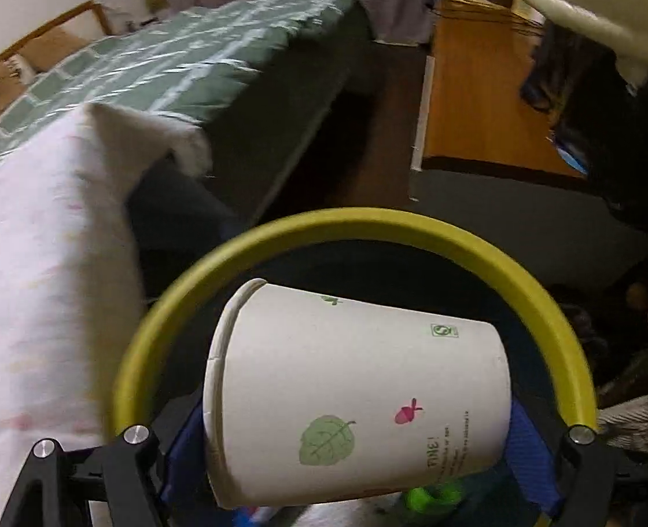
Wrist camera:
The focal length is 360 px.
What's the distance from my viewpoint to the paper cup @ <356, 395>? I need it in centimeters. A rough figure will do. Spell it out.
nine centimetres

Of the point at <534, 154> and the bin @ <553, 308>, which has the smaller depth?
the bin @ <553, 308>

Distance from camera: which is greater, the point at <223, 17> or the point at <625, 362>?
the point at <223, 17>

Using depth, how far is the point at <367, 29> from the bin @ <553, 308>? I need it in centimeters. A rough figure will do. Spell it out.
two hundred two centimetres

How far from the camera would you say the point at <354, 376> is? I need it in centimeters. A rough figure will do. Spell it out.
nine centimetres

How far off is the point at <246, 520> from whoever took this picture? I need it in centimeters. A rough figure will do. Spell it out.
sixteen centimetres

